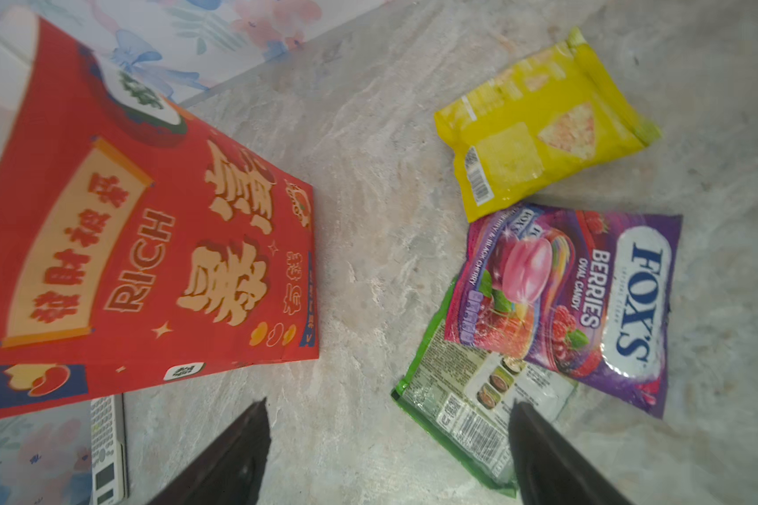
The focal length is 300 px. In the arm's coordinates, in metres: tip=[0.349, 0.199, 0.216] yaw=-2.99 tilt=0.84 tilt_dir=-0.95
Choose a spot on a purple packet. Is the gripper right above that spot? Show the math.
Purple packet: pixel (586, 296)
Where the gripper would land: (486, 363)
Offset right in the image ≈ 0.079 m
Offset up in the image ≈ 0.048 m
Image right, in the arm's axes = (cos(yaw), sin(yaw)) = (cos(-2.99), sin(-2.99)) = (-0.989, -0.151)
Image up, in the arm's axes = (-sin(yaw), cos(yaw)) = (0.151, -0.989)
Move = offset right × image right + offset up × image up = 0.079 × (-0.989, -0.151) + 0.048 × (0.151, -0.989) = (-0.071, -0.059) m
New position = tip + move = (0.349, 0.199) + (-0.071, -0.059) = (0.278, 0.140) m
Distance to move = √((-0.071)² + (-0.059)²) = 0.092 m
Lined up (within 0.02 m)? 0.092 ≥ 0.02, so no
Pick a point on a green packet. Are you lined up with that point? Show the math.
Green packet: pixel (475, 407)
Where the gripper would land: (486, 363)
Offset right in the image ≈ -0.012 m
Offset up in the image ≈ -0.033 m
Image right, in the arm's axes = (cos(yaw), sin(yaw)) = (cos(-2.99), sin(-2.99)) = (-0.989, -0.151)
Image up, in the arm's axes = (-sin(yaw), cos(yaw)) = (0.151, -0.989)
Move = offset right × image right + offset up × image up = -0.012 × (-0.989, -0.151) + (-0.033) × (0.151, -0.989) = (0.007, 0.034) m
New position = tip + move = (0.349, 0.199) + (0.007, 0.034) = (0.356, 0.233) m
Distance to move = √(0.007² + 0.034²) = 0.035 m
Lined up (within 0.02 m)? 0.035 ≥ 0.02, so no
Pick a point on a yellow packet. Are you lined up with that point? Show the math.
Yellow packet: pixel (540, 126)
Where the gripper would land: (486, 363)
Offset right in the image ≈ 0.066 m
Offset up in the image ≈ 0.179 m
Image right, in the arm's axes = (cos(yaw), sin(yaw)) = (cos(-2.99), sin(-2.99)) = (-0.989, -0.151)
Image up, in the arm's axes = (-sin(yaw), cos(yaw)) = (0.151, -0.989)
Move = offset right × image right + offset up × image up = 0.066 × (-0.989, -0.151) + 0.179 × (0.151, -0.989) = (-0.038, -0.187) m
New position = tip + move = (0.349, 0.199) + (-0.038, -0.187) = (0.311, 0.012) m
Distance to move = √((-0.038)² + (-0.187)²) = 0.191 m
Lined up (within 0.02 m)? 0.191 ≥ 0.02, so no
